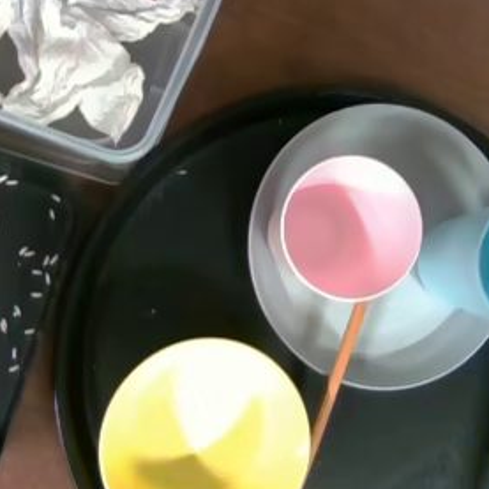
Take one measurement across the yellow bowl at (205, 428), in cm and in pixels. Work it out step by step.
Real size ~ 12.2 cm
Edge pixels: (99, 442), (309, 442)
Size in pixels = 309 - 99 = 210 px
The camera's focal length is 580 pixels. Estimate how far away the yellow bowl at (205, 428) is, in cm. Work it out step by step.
Distance = focal length * real size / size in pixels = 580 * 12.2 / 210 = 33.7 cm
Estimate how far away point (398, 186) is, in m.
0.307
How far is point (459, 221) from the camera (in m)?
0.356
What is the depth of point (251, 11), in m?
0.395
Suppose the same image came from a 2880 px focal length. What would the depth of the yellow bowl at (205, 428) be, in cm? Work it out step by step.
Distance = focal length * real size / size in pixels = 2880 * 12.2 / 210 = 167.3 cm
